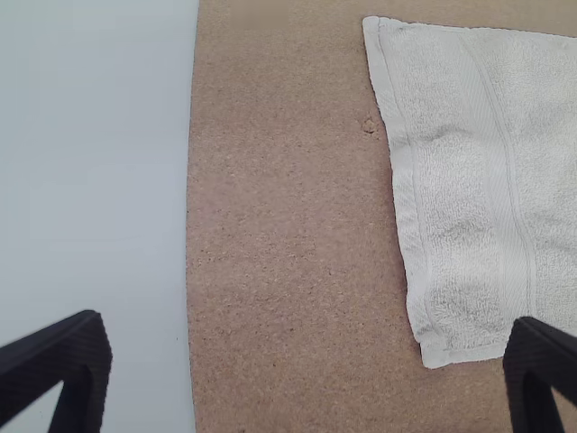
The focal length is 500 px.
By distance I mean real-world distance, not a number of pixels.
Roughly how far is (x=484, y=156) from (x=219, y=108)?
0.608 feet

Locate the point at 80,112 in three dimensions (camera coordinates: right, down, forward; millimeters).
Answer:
(-171, -84, 324)

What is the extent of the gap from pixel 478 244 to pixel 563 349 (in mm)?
237

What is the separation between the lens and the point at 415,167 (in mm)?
317

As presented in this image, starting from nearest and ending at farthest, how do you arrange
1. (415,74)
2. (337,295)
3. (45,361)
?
(45,361) < (337,295) < (415,74)

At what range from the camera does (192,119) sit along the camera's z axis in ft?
1.065

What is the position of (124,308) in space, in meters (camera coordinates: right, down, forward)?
(-0.112, 0.050, 0.278)

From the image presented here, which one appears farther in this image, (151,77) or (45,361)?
(151,77)

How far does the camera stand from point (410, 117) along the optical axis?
331 mm

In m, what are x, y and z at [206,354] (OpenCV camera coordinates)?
(-0.059, 0.073, 0.269)

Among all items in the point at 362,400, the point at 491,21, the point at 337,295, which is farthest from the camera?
the point at 491,21

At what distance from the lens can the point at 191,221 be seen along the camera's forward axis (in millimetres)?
298

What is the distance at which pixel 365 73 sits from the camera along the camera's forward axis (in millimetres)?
343

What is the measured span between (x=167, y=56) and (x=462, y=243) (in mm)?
251

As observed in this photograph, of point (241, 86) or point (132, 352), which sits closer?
point (132, 352)

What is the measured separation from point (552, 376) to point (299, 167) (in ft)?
0.823

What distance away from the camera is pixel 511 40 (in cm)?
36.6

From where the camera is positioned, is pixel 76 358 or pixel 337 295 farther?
pixel 337 295

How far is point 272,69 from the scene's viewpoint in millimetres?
341

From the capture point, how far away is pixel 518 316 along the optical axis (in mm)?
284

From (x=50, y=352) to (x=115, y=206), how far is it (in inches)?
9.68

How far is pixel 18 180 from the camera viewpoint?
0.994 ft

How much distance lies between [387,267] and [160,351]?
0.471 feet
